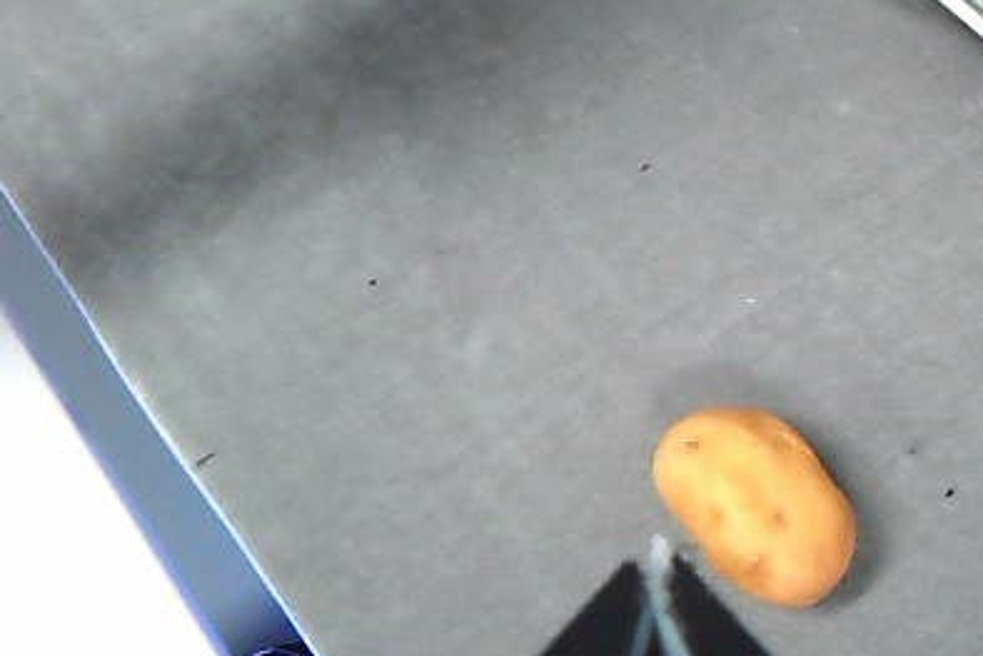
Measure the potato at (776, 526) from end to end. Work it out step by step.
True span ≈ 8.8 cm
Edges: (693, 415), (826, 593)
Apparent span = √((826 − 693)² + (593 − 415)²) = 222 px
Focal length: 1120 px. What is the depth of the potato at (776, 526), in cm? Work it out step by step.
Distance = focal length × true span ÷ apparent span = 1120 × 8.8 ÷ 222 = 44.4 cm
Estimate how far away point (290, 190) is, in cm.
54.9
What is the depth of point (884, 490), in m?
0.493
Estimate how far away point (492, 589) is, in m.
0.477
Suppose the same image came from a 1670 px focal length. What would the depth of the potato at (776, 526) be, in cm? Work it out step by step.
Distance = focal length × true span ÷ apparent span = 1670 × 8.8 ÷ 222 = 66.2 cm
